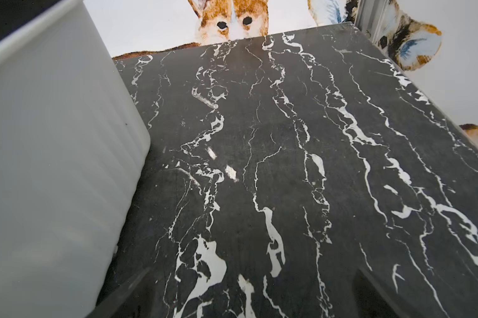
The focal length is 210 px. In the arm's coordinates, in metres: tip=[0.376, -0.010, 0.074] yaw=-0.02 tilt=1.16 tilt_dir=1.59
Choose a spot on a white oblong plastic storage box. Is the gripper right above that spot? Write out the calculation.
White oblong plastic storage box: pixel (57, 139)
Spot straight below the gripper: (265, 304)
Gap right in the image ≈ -0.113 m
Gap up in the image ≈ 0.064 m
Image right, in the arm's axes = (cos(yaw), sin(yaw)) = (cos(-0.02), sin(-0.02)) = (1.000, -0.020)
Image up, in the arm's axes = (-sin(yaw), cos(yaw)) = (0.020, 1.000)
Move = gap right × image right + gap up × image up = -0.113 × (1.000, -0.020) + 0.064 × (0.020, 1.000) = (-0.112, 0.066) m
Goal = tip + move = (0.376, -0.010) + (-0.112, 0.066) = (0.264, 0.056) m
Length of the move = √((-0.112)² + 0.066²) = 0.130 m
Lined up (within 0.02 m)? 0.130 ≥ 0.02, so no
